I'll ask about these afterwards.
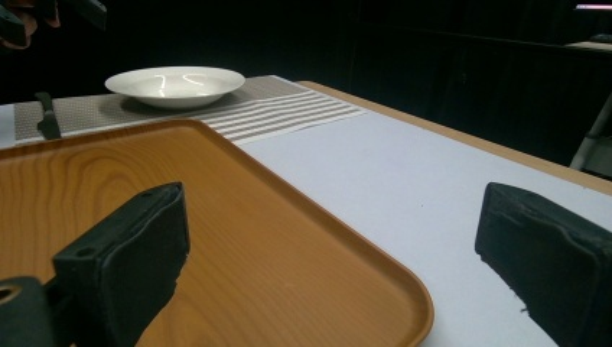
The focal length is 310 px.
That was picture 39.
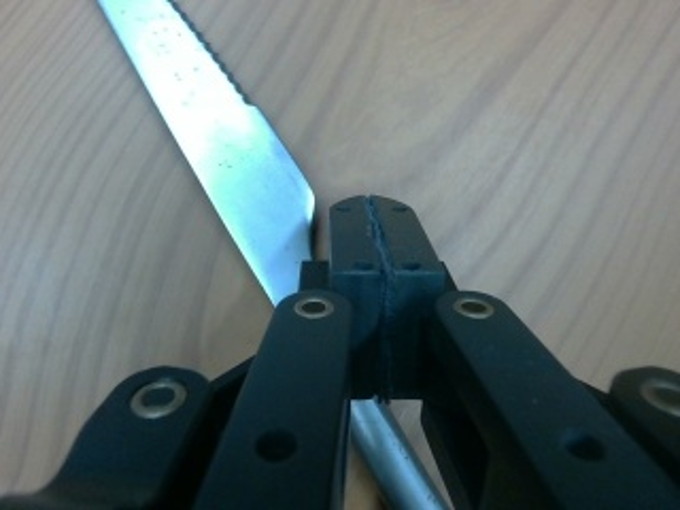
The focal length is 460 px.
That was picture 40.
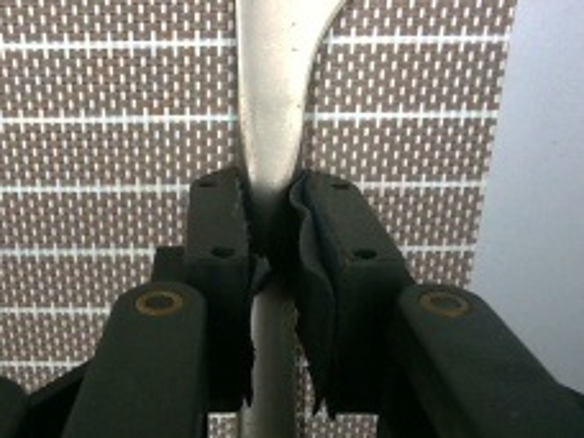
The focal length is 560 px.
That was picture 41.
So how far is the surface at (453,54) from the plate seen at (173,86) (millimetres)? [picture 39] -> 1153 mm.
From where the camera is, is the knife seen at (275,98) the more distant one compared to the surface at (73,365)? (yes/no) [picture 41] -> No.
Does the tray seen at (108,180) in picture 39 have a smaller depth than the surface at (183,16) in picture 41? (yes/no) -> No.
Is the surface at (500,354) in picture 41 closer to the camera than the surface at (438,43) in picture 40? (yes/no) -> Yes.
